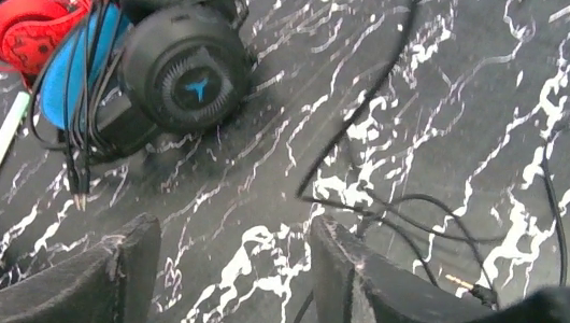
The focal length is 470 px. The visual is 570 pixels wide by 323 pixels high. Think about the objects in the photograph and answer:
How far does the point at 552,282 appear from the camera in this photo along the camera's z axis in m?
0.27

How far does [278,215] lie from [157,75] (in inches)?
5.21

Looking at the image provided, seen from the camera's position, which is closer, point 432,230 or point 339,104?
point 432,230

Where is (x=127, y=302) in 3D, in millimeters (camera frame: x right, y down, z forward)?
(-39, 34, 112)

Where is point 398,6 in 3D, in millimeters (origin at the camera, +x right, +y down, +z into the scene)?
(95, -131, 402)

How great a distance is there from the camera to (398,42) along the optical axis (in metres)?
0.38

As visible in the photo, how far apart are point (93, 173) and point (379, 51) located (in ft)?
0.90

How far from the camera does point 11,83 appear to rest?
524 mm

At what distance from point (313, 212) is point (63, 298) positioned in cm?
26.4

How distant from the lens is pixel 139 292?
0.405 feet

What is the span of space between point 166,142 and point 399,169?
0.660 ft

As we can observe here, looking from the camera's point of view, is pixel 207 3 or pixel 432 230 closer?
pixel 432 230

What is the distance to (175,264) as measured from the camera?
1.136 ft

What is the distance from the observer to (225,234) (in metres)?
0.35

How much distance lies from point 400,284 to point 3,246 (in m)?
0.43

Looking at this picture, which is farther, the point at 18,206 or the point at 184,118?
the point at 18,206

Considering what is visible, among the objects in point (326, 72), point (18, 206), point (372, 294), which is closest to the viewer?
point (372, 294)

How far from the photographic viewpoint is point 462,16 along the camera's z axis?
1.238 feet

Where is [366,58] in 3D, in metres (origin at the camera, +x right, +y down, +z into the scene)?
(0.066, -0.084, 0.386)

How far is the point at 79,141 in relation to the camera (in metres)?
0.36

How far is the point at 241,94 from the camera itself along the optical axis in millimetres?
379

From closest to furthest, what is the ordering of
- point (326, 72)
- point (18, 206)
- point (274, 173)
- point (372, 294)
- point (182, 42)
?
1. point (372, 294)
2. point (182, 42)
3. point (274, 173)
4. point (326, 72)
5. point (18, 206)
